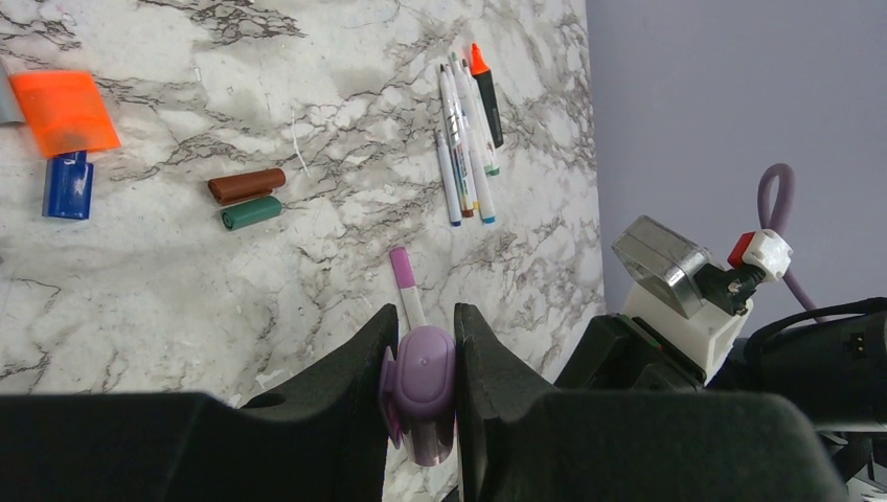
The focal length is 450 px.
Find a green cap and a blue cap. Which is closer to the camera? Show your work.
Green cap: pixel (259, 209), depth ≈ 24.7 cm
Blue cap: pixel (66, 188), depth ≈ 17.9 cm
Compare the depths: 17.9 < 24.7
Closer to the camera: blue cap
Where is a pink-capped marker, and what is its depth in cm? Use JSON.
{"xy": [399, 255], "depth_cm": 34.2}
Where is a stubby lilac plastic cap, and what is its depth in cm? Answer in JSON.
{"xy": [416, 384], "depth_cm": 9.9}
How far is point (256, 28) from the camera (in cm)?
25.5
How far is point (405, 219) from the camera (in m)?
0.358
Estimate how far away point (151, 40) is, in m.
0.212
